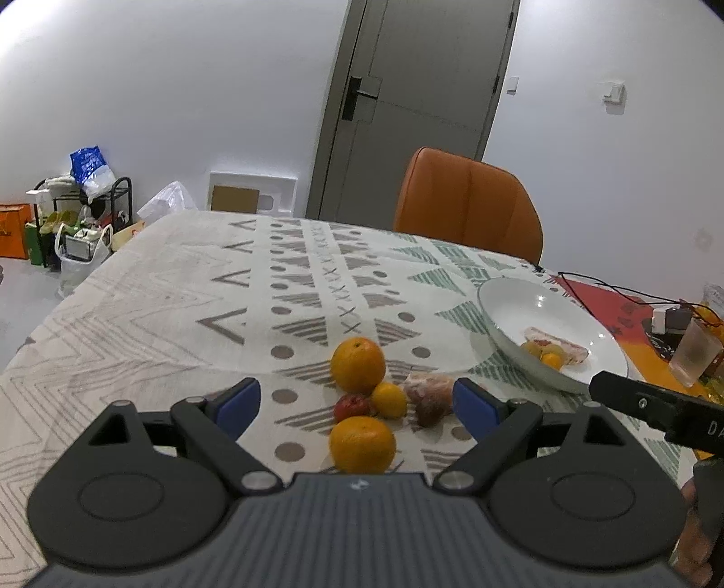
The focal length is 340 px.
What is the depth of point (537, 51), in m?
1.126
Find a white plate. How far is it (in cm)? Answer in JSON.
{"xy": [514, 305], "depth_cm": 39.5}
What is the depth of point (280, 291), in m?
0.336
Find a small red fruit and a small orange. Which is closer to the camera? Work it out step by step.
Small red fruit: pixel (353, 405), depth ~ 21.2 cm
Small orange: pixel (363, 446), depth ~ 17.5 cm
Depths: 17.5 < 21.2
Closer: small orange
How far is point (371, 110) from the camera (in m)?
1.483
